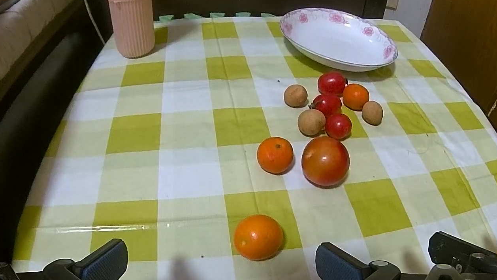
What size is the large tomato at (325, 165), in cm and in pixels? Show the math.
Physical size ≈ 4.5 cm
Endpoints: (325, 136), (325, 188)
Size in pixels = 188 - 136 = 52 px
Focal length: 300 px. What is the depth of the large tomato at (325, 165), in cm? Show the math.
Depth = focal length × physical size / size in pixels = 300 × 4.5 / 52 = 26.0 cm
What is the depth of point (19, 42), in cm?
24.5
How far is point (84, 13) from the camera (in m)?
0.41
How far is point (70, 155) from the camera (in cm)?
27.6
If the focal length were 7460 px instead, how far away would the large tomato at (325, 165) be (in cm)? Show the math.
Depth = focal length × physical size / size in pixels = 7460 × 4.5 / 52 = 645.6 cm
